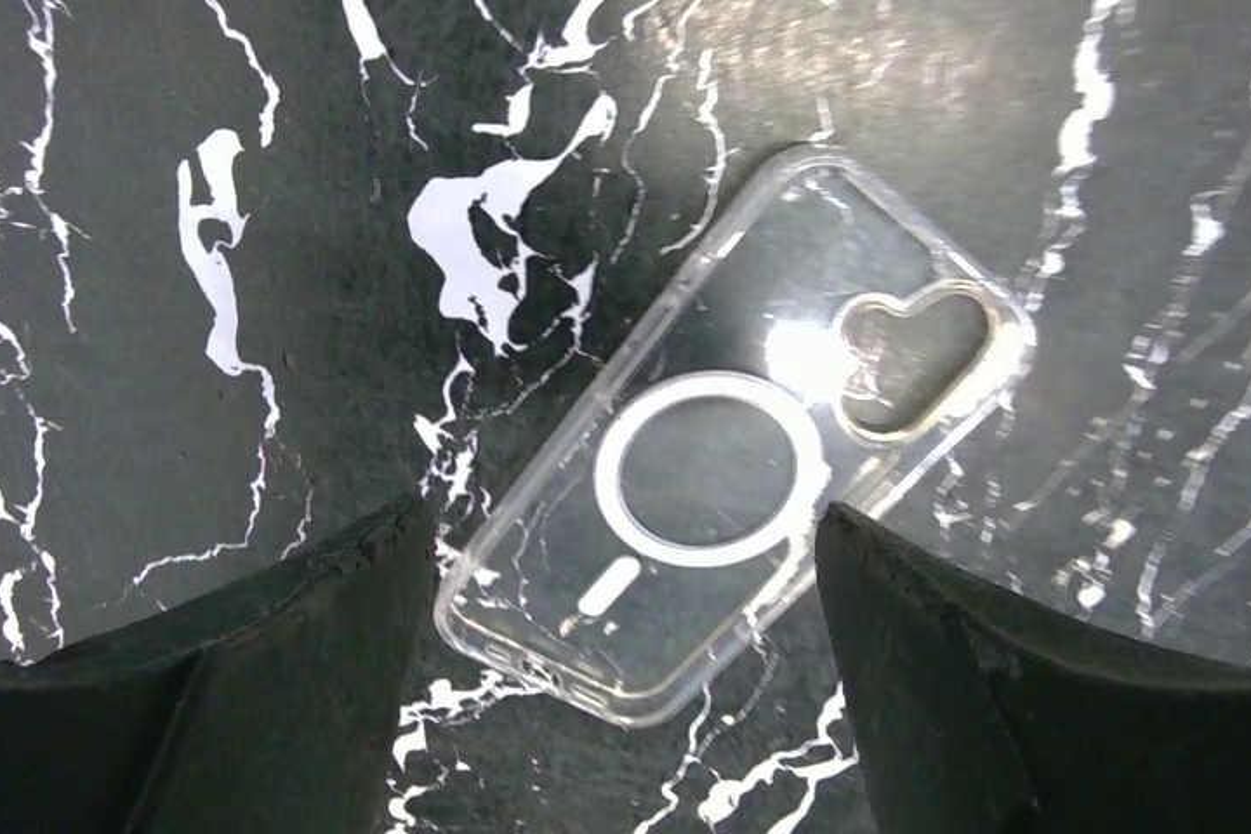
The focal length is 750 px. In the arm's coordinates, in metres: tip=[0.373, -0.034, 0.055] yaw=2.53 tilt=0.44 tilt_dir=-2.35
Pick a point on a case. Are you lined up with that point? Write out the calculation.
Case: pixel (829, 343)
Spot straight below the gripper: (613, 438)
Offset right in the picture ≈ 0.049 m
Offset up in the picture ≈ 0.024 m
Picture right, in the arm's axes = (cos(yaw), sin(yaw)) = (cos(2.53), sin(2.53)) = (-0.819, 0.574)
Picture up, in the arm's axes = (-sin(yaw), cos(yaw)) = (-0.574, -0.819)
Move = offset right × picture right + offset up × picture up = 0.049 × (-0.819, 0.574) + 0.024 × (-0.574, -0.819) = (-0.054, 0.008) m
New position = tip + move = (0.373, -0.034) + (-0.054, 0.008) = (0.319, -0.026) m
Length of the move = √((-0.054)² + 0.008²) = 0.055 m
Lined up (within 0.02 m)? 0.055 ≥ 0.02, so no
